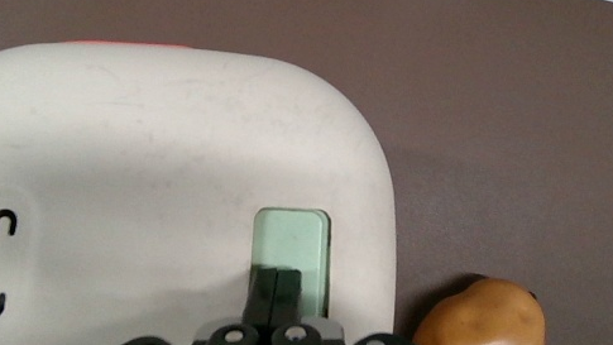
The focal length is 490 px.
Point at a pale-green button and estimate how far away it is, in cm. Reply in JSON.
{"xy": [290, 238], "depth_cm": 16.2}
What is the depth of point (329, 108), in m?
0.177
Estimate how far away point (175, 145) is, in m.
0.164
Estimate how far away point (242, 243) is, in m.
0.161
